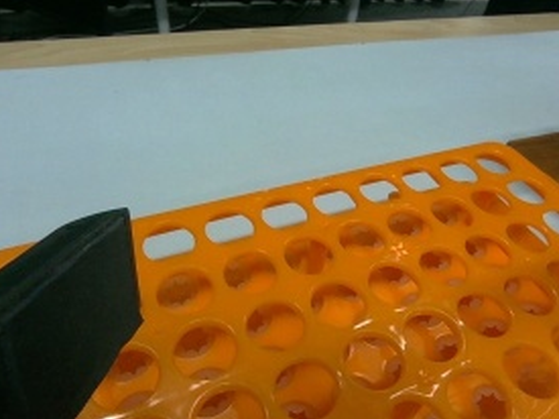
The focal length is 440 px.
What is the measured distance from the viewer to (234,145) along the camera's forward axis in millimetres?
291

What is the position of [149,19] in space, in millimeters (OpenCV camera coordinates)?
(-570, -838, 1987)

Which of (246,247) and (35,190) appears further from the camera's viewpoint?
(35,190)

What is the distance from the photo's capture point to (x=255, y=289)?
0.16 m

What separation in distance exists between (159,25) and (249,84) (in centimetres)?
145.8

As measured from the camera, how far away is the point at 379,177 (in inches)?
7.82

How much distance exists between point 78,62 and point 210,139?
185mm

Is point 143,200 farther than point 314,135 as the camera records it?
No

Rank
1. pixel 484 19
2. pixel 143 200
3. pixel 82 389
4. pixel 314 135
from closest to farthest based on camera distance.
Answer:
pixel 82 389 < pixel 143 200 < pixel 314 135 < pixel 484 19

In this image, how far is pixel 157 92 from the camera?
333mm

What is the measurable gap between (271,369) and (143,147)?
19.5cm

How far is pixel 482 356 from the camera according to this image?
135 mm

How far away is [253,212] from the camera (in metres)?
0.18

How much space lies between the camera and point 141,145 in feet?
0.94

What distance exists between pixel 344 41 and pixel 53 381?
0.47 metres

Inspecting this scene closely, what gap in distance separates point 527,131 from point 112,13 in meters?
2.07

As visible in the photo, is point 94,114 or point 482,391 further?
point 94,114

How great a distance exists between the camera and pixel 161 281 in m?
0.15

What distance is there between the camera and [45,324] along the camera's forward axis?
6.3 centimetres

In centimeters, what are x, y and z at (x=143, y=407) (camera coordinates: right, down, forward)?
(-3.6, 5.3, 12.0)

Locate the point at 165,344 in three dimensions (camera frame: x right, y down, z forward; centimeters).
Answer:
(-3.4, 4.0, 13.4)

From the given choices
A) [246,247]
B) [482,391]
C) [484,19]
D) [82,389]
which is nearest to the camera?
[82,389]

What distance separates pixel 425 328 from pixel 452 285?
2.1 centimetres
